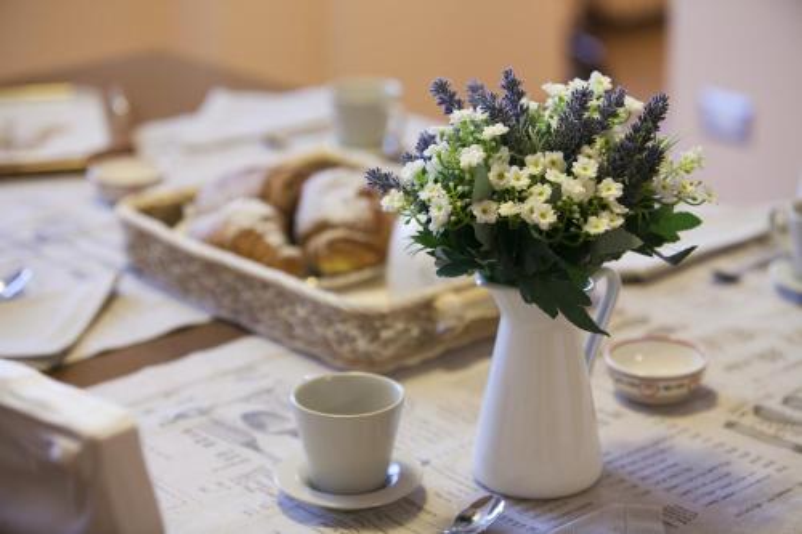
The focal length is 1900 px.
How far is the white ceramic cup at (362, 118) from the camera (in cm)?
173.2
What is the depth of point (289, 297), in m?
1.30
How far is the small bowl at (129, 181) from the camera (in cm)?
165.6
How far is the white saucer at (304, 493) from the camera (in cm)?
110.3
